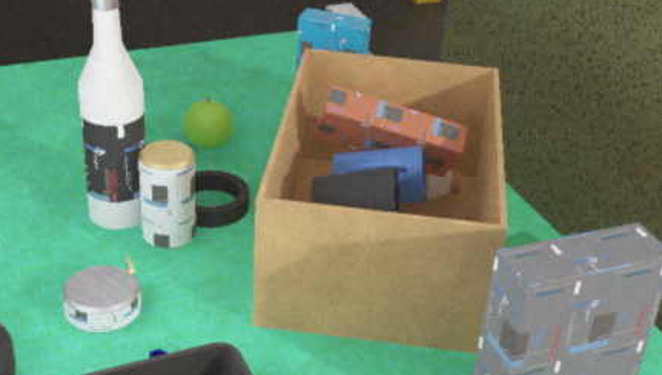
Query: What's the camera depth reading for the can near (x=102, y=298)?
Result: Roughly 109.8 centimetres.
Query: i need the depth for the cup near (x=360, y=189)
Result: That's 114.8 centimetres.
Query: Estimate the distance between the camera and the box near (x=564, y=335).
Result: I'd estimate 92.3 centimetres.
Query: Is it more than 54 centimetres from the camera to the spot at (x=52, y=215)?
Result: yes
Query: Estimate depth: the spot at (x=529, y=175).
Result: It's about 177.9 centimetres away.
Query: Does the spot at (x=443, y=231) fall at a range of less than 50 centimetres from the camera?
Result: no
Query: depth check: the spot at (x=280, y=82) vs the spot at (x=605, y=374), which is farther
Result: The spot at (x=280, y=82) is the farther one.
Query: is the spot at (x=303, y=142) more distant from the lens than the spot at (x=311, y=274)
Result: yes
